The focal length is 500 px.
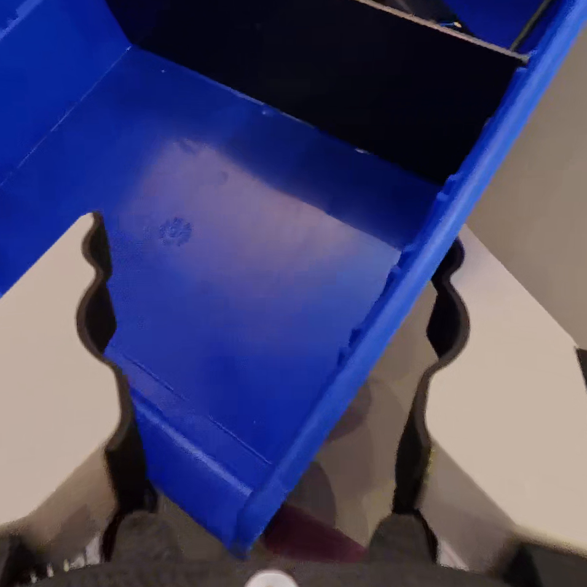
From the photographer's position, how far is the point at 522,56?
135 millimetres

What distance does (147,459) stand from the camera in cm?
13.0

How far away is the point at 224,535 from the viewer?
120 millimetres

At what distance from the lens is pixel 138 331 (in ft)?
0.65

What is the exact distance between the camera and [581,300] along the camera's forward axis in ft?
0.63

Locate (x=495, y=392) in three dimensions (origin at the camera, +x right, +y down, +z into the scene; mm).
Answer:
(32, 15, 81)

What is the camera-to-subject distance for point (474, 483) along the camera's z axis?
68 millimetres

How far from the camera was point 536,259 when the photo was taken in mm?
199

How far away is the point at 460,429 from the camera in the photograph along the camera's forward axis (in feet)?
0.25

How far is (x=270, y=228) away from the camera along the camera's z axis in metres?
0.21

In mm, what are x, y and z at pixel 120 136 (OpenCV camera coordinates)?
(-84, -76, 229)

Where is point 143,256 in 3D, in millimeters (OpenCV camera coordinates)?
(-65, -16, 208)
